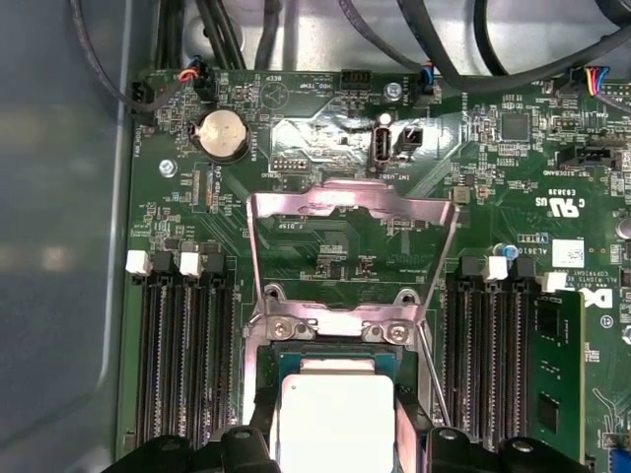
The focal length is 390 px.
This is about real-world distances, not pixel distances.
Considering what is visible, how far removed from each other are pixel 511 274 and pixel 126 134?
0.17 metres

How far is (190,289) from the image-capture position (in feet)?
0.52

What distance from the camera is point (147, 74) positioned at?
169mm

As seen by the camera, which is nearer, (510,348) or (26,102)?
(26,102)

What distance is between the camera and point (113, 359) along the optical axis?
158mm

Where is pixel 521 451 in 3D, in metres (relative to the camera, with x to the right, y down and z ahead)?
(0.053, 0.054, 0.099)

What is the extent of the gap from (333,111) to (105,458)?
0.562ft

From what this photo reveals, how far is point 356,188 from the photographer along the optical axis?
16.1 cm

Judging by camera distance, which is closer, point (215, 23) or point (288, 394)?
point (288, 394)

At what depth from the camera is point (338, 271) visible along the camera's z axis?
0.533 feet

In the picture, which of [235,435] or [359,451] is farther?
[359,451]

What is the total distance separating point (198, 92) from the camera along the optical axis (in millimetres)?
158

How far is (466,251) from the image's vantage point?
16.2 cm

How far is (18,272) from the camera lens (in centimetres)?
11.0

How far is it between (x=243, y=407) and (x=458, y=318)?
0.10 m

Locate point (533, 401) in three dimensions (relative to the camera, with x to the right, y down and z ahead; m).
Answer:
(0.085, 0.062, 0.149)

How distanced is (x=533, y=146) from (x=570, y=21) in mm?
69
